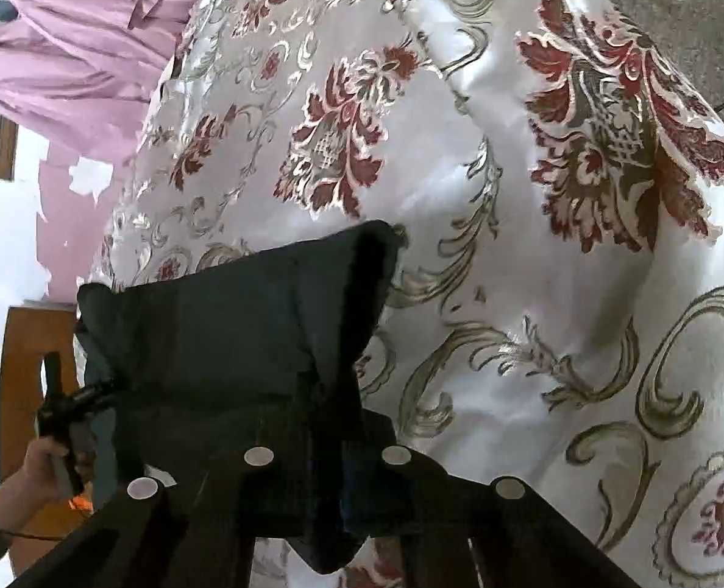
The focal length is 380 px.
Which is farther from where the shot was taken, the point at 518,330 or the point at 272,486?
the point at 518,330

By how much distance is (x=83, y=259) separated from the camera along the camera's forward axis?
1267mm

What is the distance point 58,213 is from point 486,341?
147.9 cm

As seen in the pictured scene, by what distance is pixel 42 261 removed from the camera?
1.178 m

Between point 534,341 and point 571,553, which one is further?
point 534,341

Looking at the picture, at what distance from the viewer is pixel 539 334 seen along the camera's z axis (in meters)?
0.152

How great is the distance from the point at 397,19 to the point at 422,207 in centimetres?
15.3

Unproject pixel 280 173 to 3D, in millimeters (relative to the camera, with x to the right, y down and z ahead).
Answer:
(-69, -104, 303)

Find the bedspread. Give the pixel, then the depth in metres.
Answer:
(592, 272), 0.145 metres

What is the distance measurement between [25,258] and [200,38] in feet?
4.374

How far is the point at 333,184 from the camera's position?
259 mm

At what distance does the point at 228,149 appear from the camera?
37.4 cm

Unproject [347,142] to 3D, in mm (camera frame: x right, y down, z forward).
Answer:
(-9, -110, 254)

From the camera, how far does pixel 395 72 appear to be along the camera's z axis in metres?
0.222

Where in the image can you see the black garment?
(244, 327)

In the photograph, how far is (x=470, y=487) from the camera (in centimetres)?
6.9

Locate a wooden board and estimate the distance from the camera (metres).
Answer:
(31, 357), 1.267 metres

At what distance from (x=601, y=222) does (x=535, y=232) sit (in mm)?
35

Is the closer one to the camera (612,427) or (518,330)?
(612,427)

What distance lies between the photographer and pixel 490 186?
17.9 centimetres
